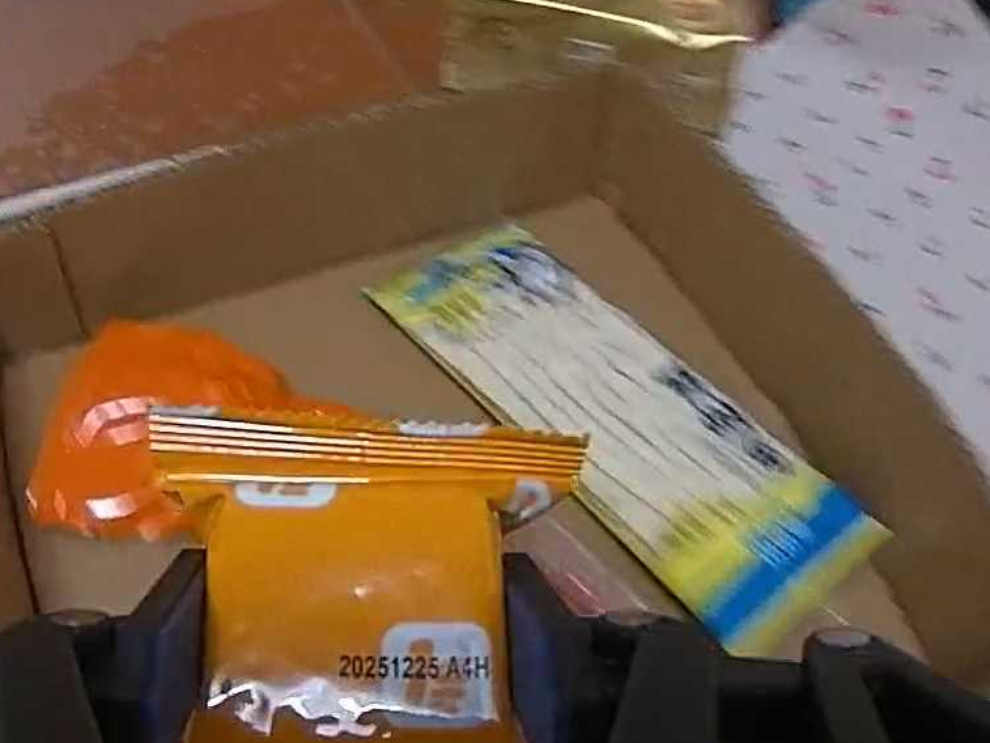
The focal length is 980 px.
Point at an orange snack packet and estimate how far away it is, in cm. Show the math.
Location: (89, 482)
Edge pixels: (33, 520), (237, 346)
Apparent size = √((237 - 33)² + (520 - 346)²) = 268 px
Actual size ≈ 8.3 cm
Distance = focal length × actual size / apparent size = 980 × 8.3 / 268 = 30.4 cm
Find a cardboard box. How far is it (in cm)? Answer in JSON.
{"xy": [255, 246], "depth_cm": 33.6}
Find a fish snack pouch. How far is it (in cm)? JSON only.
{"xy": [357, 707], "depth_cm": 13.4}
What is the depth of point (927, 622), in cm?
24.9
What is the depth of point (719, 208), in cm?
31.0
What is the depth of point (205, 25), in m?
0.483
